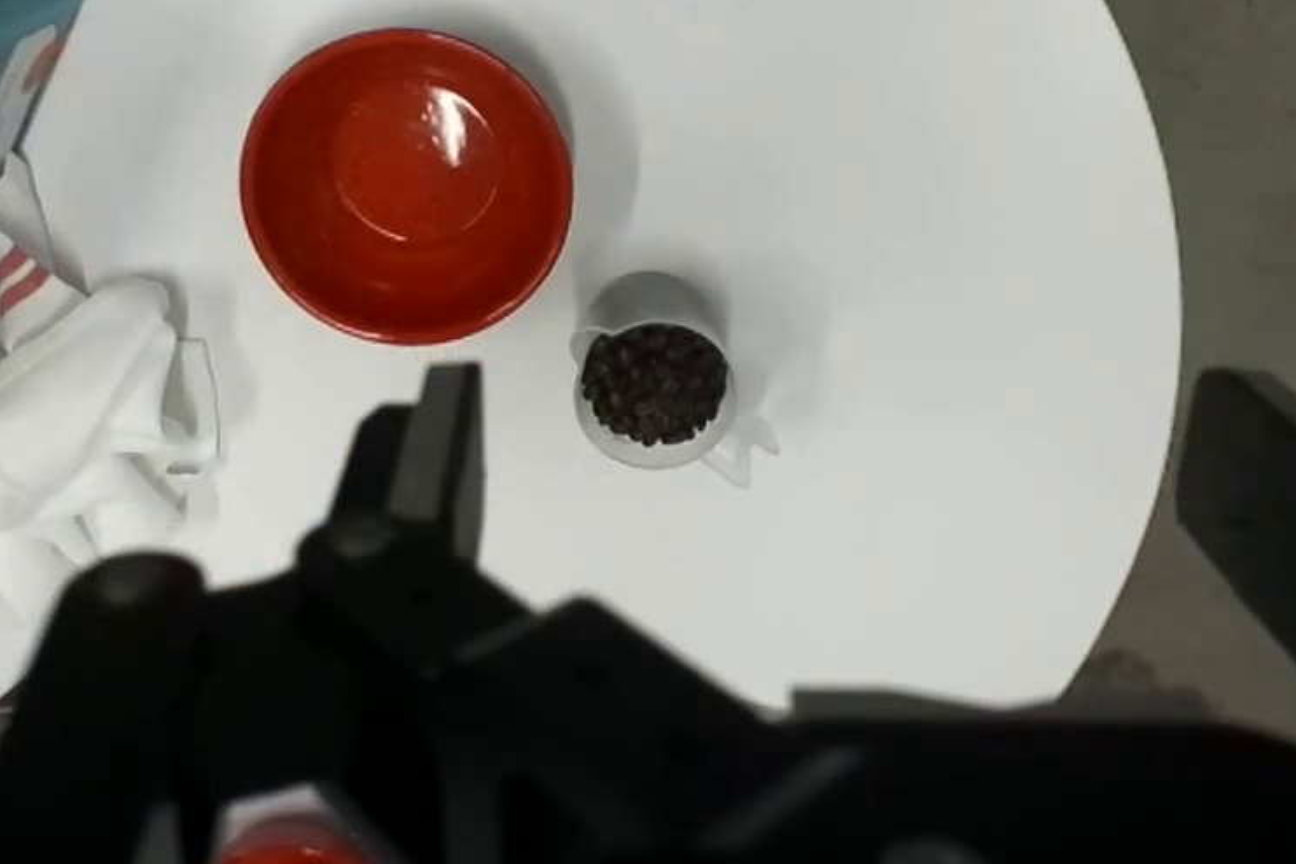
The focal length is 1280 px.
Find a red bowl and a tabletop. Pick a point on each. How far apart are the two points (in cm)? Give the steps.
Red bowl: pixel (404, 189), depth ≈ 68.2 cm
Tabletop: pixel (919, 158), depth ≈ 68.5 cm
Difference across the image ≈ 27.5 cm
Depth difference = 68.5 - 68.2 = 0.3 cm
Total distance = sqrt(difference across the image^2 + depth difference^2) = sqrt(27.5^2 + 0.3^2) = 27.5 cm
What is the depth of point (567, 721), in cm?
8.7
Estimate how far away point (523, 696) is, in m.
0.09
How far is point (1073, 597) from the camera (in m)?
0.80
